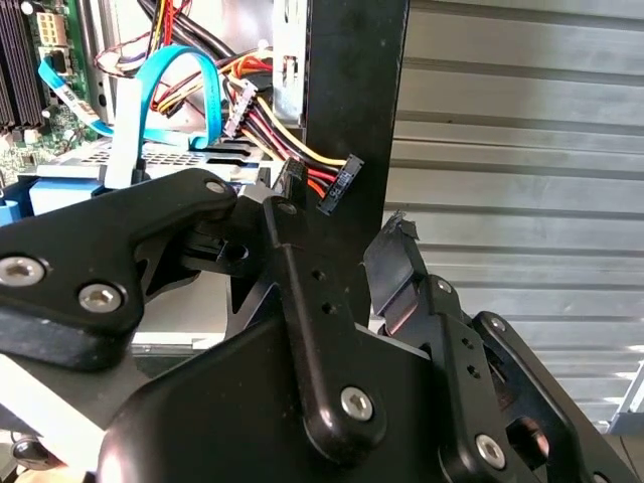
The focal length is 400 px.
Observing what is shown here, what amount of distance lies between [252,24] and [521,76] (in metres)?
0.217

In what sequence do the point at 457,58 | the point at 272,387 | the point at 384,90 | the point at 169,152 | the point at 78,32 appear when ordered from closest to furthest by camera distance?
1. the point at 272,387
2. the point at 384,90
3. the point at 169,152
4. the point at 78,32
5. the point at 457,58

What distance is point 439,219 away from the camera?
0.369m

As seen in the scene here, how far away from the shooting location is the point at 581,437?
0.281 feet

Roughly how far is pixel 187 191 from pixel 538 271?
395 millimetres

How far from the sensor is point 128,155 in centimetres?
12.9

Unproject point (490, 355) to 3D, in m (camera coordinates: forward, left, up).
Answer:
(0.112, -0.048, -0.033)

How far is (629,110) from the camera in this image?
1.105 ft

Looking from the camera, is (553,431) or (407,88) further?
(407,88)

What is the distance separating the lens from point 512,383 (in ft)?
0.340

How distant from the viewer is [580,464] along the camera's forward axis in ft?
0.260

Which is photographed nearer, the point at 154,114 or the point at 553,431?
the point at 553,431

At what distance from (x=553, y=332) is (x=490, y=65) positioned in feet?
0.965

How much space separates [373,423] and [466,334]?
4.7 centimetres

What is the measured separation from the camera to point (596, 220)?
0.379 metres

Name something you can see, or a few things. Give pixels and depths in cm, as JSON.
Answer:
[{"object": "black power connector", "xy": [343, 183], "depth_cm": 15.1}]

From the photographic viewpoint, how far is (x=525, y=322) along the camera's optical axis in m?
0.425

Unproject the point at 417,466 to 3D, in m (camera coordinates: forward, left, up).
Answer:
(0.066, -0.016, -0.038)
